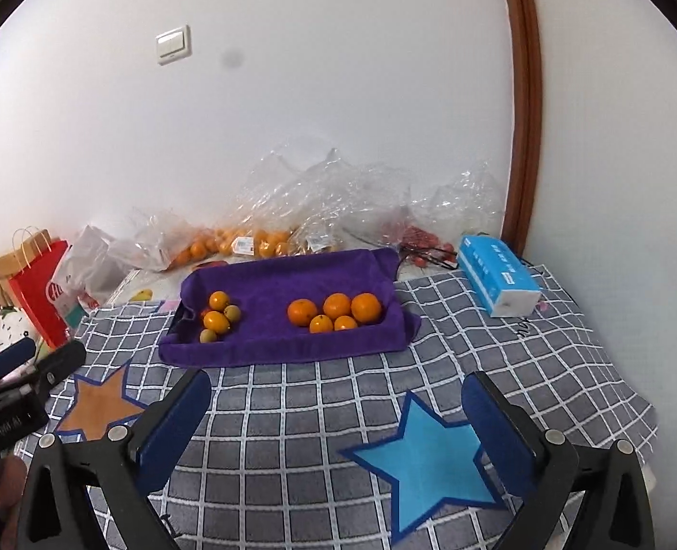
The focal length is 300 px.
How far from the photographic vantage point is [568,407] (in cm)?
24.7

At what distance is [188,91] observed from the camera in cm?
50.3

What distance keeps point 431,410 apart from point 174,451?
283 millimetres

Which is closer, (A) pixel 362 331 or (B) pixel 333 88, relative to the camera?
(A) pixel 362 331

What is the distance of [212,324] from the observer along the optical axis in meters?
0.40

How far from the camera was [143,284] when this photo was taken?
0.54 m

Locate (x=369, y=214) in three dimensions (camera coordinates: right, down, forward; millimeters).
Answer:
(56, -111, 526)

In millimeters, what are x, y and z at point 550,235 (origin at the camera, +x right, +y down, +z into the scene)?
(483, -95, 543)

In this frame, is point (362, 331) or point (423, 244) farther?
point (423, 244)

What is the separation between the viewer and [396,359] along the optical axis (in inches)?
14.06

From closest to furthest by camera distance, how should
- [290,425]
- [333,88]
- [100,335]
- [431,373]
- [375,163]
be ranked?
1. [290,425]
2. [431,373]
3. [100,335]
4. [333,88]
5. [375,163]

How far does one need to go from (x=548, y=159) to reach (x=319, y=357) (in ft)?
2.09

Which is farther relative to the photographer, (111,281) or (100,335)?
(111,281)

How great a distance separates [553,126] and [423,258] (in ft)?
1.44

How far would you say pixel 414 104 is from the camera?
0.55 metres

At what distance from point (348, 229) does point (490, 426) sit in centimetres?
48.5

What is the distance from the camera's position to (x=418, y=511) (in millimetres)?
195

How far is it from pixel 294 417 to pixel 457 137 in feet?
2.08

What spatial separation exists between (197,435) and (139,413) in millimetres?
98

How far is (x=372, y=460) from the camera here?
243 mm

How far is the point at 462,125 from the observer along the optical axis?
1.853 ft

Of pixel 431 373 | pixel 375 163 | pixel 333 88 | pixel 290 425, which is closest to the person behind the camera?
pixel 290 425

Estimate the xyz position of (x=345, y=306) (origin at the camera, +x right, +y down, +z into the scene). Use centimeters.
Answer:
(0.9, 4.4, 41.0)
